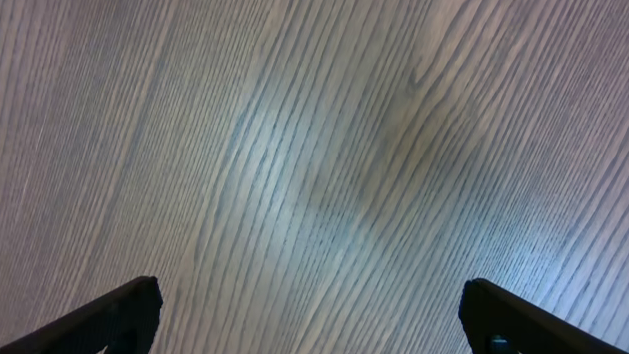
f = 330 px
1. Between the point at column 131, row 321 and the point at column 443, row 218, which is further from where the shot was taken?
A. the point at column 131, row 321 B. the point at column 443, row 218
B. the point at column 443, row 218
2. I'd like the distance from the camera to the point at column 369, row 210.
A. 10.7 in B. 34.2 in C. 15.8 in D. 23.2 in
A. 10.7 in
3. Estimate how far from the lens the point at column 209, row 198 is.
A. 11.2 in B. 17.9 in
A. 11.2 in
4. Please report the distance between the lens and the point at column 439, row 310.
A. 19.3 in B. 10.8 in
B. 10.8 in
